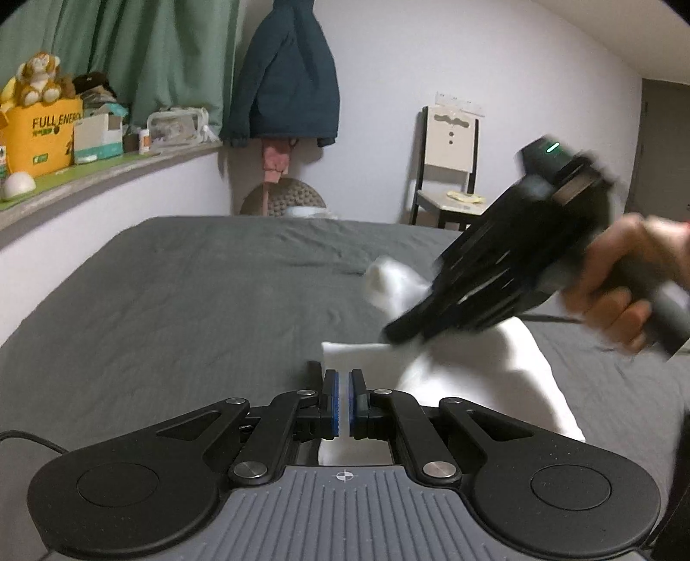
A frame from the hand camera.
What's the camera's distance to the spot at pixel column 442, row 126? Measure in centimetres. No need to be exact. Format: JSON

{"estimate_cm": 158}

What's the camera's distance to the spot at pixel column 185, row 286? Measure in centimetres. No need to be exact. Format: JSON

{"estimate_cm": 44}

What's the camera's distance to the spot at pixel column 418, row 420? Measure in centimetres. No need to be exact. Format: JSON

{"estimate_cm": 8}

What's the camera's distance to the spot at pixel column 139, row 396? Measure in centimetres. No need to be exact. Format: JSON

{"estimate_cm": 26}

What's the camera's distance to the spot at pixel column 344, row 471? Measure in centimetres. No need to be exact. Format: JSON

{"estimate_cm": 6}

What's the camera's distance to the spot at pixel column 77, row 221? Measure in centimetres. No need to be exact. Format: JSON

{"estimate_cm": 46}

